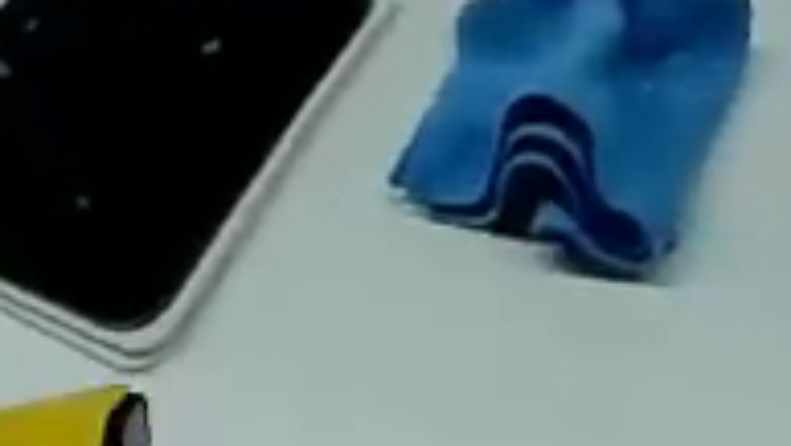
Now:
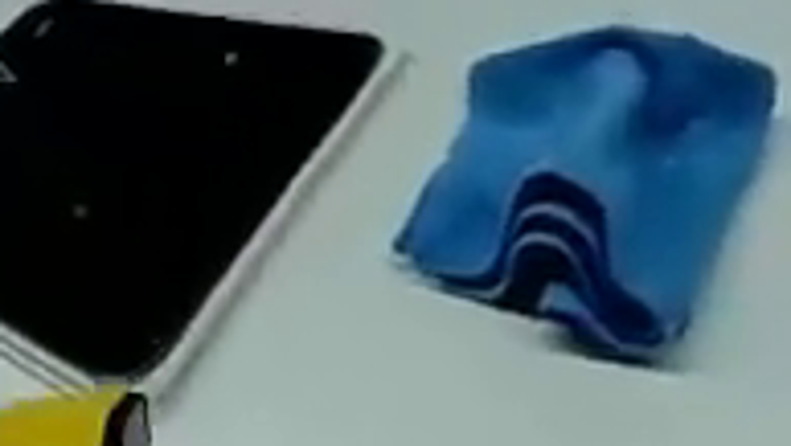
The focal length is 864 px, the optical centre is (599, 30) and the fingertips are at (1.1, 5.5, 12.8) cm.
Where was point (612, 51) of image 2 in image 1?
out of view
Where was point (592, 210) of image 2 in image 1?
[578, 130]
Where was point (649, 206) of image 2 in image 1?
[632, 129]
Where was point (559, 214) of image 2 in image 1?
[548, 134]
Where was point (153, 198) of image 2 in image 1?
[152, 156]
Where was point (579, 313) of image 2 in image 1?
[571, 230]
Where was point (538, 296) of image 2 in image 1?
[531, 217]
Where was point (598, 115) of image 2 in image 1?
[581, 46]
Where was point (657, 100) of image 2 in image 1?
[638, 30]
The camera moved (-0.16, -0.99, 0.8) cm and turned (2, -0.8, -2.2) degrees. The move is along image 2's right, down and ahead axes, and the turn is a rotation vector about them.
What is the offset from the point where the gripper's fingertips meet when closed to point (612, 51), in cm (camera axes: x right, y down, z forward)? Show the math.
In image 1: out of view, so can't triangulate
Depth by eye ~ 26.2 cm
Right of the camera = (x - centre x) * depth / focal length = (612 - 599) * 26.2 / 864 = 0.4 cm
Down from the camera = (y - centre y) * depth / focal length = (51 - 30) * 26.2 / 864 = 0.6 cm
From the fingertips = (right, down, depth) - fingertips = (0.4, 0.6, 26.2) - (1.1, 5.5, 12.8) = (-0.7, -4.9, 13.4) cm
Is that point where the fingertips would close? no
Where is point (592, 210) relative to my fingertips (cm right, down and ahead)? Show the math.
In image 1: (578, 130)
Lens distortion: small
Without the rotation = (578, 130) rotated by (-2, 0.8, 2.2) degrees = (586, 160)
Disparity in y = 160 - 210 = -50 px
Pixels from centre = 160 - 30 = 130 px
Depth = (focal length * move down - pixels from centre * move ahead) / disparity = (864 * (-0.99) - 130 * 0.8) / (-50) = (-855.36 - 104) / (-50) = -959.36 / (-50) = 19.2 cm
Right of the camera = (x - centre x) * depth / focal length = (592 - 599) * 19.2 / 864 = -0.2 cm
Down from the camera = (y - centre y) * depth / focal length = (210 - 30) * 19.2 / 864 = 4.0 cm
From the fingertips = (right, down, depth) - fingertips = (-0.2, 4.0, 19.2) - (1.1, 5.5, 12.8) = (-1.3, -1.5, 6.4) cm
Is that point where the fingertips would close? no
